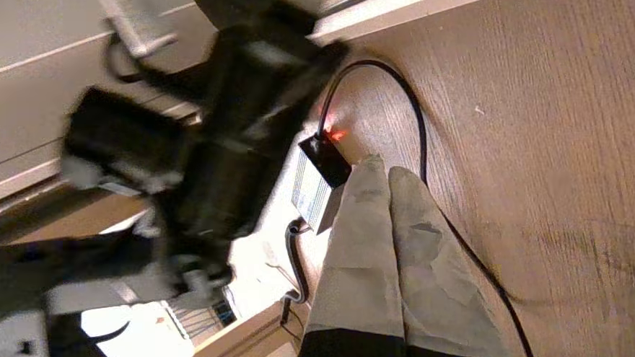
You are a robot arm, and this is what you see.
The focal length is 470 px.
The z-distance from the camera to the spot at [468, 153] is 20.6 inches.
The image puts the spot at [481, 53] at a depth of 17.3 inches.
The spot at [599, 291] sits 17.9 inches from the camera.
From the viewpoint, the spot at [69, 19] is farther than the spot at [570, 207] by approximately 4.2 inches.
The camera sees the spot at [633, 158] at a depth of 14.1 inches.
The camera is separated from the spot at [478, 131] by 19.4 inches.
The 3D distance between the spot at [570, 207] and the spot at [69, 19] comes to 22.4 inches.
